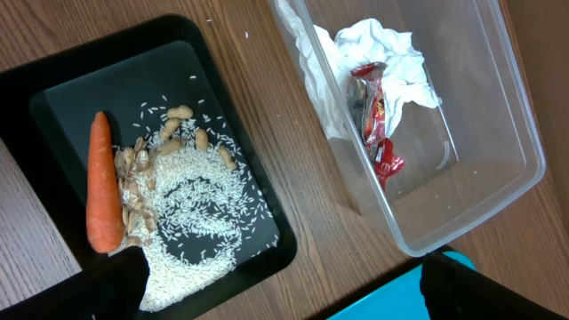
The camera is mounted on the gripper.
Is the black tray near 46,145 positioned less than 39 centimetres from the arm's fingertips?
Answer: Yes
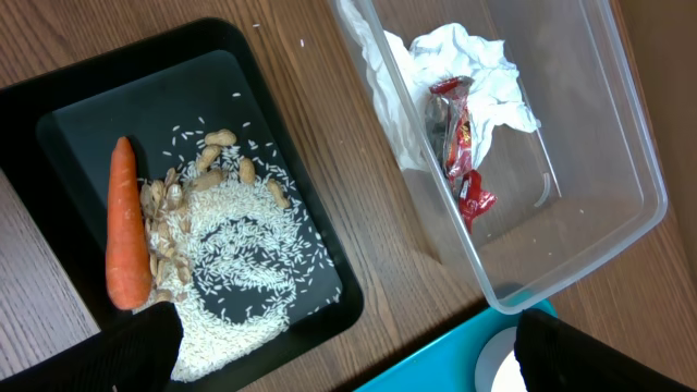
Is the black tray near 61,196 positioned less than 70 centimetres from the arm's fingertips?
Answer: Yes
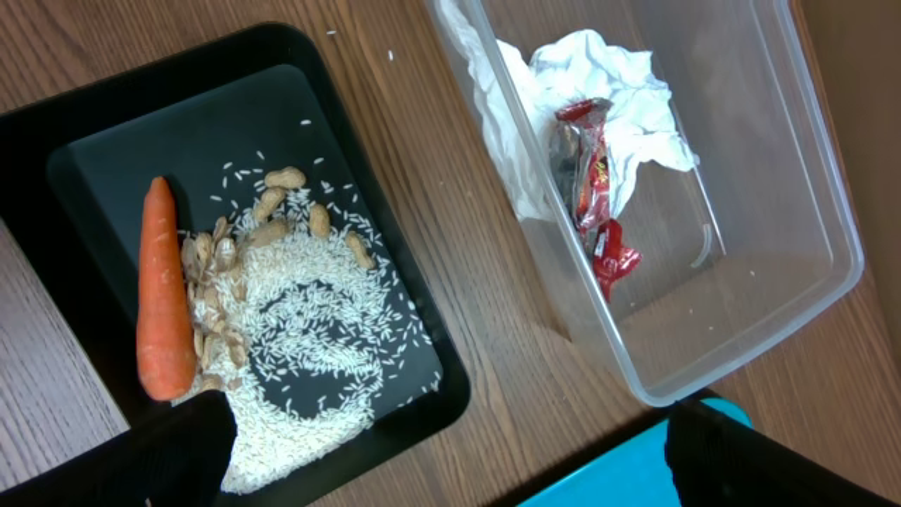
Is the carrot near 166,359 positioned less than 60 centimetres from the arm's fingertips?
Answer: Yes
